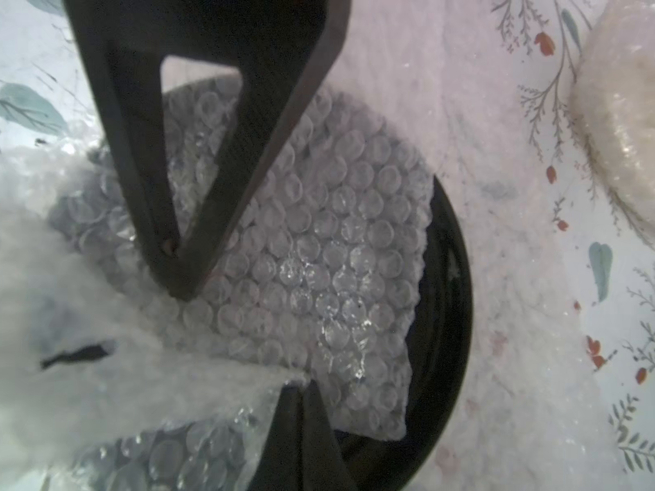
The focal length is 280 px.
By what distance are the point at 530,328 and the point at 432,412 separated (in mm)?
70

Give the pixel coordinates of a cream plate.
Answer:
(642, 111)

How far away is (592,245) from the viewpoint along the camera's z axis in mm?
175

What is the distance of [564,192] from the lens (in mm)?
174

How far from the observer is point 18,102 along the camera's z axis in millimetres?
91

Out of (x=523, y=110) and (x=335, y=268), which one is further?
(x=523, y=110)

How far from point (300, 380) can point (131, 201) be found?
8.1 centimetres

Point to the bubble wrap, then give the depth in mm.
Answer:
(315, 255), 109 mm

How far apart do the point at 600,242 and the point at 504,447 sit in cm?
12.4

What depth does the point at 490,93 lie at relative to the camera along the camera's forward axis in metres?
0.166

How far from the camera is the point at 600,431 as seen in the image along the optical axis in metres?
0.159

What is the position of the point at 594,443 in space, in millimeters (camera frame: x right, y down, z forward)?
(135, 95, 157)

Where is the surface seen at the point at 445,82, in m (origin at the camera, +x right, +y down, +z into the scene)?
(0.064, -0.084, 0.157)

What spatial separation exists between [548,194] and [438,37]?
10.4 centimetres

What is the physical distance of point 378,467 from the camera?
11.8cm

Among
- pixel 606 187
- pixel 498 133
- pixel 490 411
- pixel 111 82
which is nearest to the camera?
pixel 111 82

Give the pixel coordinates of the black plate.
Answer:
[447,298]

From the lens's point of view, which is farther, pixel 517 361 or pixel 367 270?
pixel 517 361

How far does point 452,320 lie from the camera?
0.447 ft

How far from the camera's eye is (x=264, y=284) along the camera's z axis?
0.343 feet
